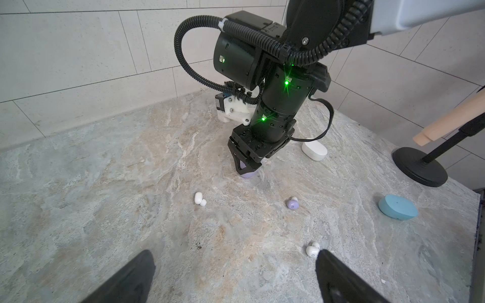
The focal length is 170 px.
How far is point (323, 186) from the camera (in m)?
0.373
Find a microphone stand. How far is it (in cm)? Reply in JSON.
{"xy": [420, 170], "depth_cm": 41.7}
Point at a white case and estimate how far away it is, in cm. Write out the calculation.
Pixel: (314, 151)
Edge pixels: (308, 156), (320, 142)
Apparent size = √((320 − 308)² + (156 − 142)²) = 18 px
Actual size ≈ 4.5 cm
Distance = focal length × actual size / apparent size = 170 × 4.5 / 18 = 42.5 cm
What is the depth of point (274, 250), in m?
0.280
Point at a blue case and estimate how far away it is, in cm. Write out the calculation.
Pixel: (397, 207)
Edge pixels: (394, 218), (401, 197)
Apparent size = √((401 − 394)² + (218 − 197)²) = 22 px
Actual size ≈ 4.5 cm
Distance = focal length × actual size / apparent size = 170 × 4.5 / 22 = 34.8 cm
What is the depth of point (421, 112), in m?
0.481
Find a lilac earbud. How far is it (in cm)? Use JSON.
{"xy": [292, 203], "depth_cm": 32.1}
